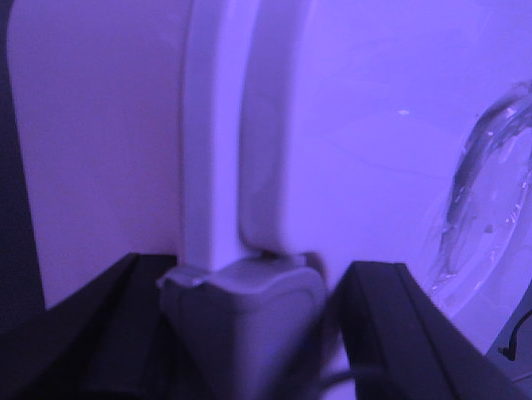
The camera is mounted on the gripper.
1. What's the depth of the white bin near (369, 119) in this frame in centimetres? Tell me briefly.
Around 10.9 cm.
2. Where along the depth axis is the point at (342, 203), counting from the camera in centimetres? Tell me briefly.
Looks like 10.9 cm.
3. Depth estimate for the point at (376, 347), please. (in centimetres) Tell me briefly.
Approximately 8.3 cm.
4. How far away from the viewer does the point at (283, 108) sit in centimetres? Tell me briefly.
Roughly 8.6 cm.
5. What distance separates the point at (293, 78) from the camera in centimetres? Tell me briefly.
8.4 cm or so.
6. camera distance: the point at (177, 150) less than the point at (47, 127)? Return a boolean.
True
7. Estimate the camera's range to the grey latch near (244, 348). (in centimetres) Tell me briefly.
That's 8.6 cm.
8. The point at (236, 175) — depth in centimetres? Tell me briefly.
It's about 9.0 cm away.
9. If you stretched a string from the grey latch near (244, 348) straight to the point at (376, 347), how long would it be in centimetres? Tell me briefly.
Roughly 2.2 cm in a straight line.
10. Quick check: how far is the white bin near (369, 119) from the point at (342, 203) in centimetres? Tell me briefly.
That's roughly 2.0 cm.
